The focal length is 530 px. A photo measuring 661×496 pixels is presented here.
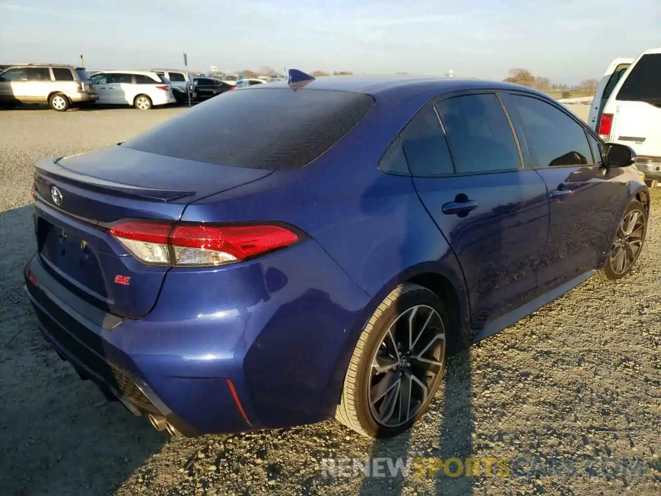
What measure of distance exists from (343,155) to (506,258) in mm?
1263

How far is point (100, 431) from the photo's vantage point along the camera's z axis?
255cm

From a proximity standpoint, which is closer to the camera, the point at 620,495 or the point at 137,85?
the point at 620,495

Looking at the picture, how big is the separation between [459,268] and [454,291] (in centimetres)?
12

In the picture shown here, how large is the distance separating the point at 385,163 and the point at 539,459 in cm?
152

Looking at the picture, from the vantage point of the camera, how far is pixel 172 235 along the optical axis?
1.81 metres

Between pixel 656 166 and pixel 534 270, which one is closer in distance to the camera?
pixel 534 270

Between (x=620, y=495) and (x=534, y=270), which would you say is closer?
(x=620, y=495)

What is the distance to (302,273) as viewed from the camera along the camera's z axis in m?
1.95

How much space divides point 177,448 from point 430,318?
1.34 metres

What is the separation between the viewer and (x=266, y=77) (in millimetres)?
44719

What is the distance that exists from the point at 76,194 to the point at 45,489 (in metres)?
1.23

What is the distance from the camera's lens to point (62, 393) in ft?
9.27

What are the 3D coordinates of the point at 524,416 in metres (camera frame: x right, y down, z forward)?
(0.99, 0.86, 2.71)

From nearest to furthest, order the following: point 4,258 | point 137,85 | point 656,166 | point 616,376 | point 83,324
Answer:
point 83,324 < point 616,376 < point 4,258 < point 656,166 < point 137,85

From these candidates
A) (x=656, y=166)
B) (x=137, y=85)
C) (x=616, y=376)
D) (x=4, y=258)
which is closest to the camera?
(x=616, y=376)

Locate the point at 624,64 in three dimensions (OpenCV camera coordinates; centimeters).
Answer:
(474, -296, 852)

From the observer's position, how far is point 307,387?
210 centimetres

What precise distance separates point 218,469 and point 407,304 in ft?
3.63

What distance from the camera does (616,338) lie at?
354cm

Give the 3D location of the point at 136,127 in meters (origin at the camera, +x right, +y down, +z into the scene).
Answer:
(-5.86, -3.63, 15.91)

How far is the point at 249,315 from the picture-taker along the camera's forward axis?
1.85m

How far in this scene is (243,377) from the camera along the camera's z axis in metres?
1.90
